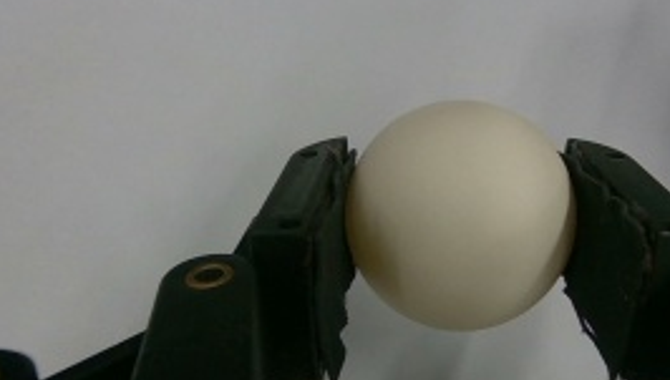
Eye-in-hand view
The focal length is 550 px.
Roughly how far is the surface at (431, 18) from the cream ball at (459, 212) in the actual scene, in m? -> About 0.15 metres
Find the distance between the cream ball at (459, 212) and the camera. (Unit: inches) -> About 3 inches
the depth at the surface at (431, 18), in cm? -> About 20 centimetres
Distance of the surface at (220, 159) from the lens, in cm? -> About 18 centimetres
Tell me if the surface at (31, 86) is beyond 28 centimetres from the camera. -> No
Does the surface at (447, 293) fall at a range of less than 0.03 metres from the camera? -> No
